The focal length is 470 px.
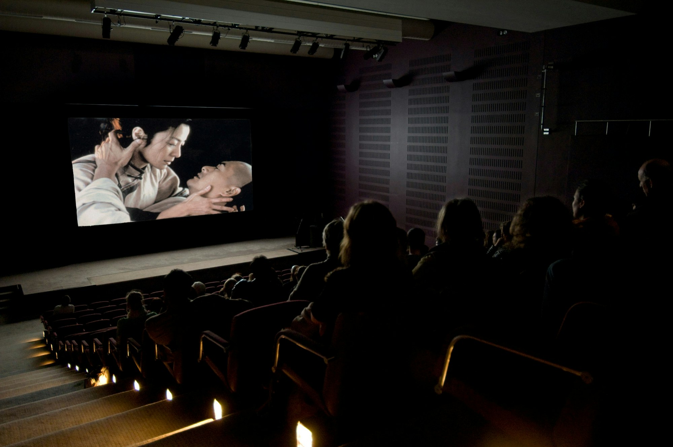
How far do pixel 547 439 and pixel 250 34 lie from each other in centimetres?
817

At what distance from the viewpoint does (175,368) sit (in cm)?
300

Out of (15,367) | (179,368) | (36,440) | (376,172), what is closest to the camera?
(36,440)

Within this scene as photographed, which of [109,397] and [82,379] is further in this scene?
[82,379]

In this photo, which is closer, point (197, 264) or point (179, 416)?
point (179, 416)

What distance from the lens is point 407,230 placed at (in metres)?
9.21

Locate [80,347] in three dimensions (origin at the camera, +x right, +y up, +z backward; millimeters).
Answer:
(-2600, -1265, -4793)

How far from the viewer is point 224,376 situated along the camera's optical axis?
2711mm

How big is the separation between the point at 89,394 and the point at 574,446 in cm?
350

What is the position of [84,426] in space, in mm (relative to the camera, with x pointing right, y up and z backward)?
(-1372, -1106, -2566)

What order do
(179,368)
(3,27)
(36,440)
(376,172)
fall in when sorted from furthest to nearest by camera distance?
(376,172)
(3,27)
(179,368)
(36,440)

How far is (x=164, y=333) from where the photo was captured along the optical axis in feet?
9.51

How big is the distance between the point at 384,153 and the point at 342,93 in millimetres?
1915

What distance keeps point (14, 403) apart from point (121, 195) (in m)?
5.48

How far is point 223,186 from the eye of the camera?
9.87m

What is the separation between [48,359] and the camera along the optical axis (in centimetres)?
576

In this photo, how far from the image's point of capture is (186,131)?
924 centimetres

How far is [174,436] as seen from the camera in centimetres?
217

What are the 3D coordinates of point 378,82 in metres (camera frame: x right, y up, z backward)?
(0.82, 2.78, -9.32)

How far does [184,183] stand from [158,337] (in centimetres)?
691

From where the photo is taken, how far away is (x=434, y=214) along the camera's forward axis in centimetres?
845

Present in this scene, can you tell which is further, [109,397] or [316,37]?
[316,37]

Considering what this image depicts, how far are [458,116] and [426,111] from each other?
2.38ft
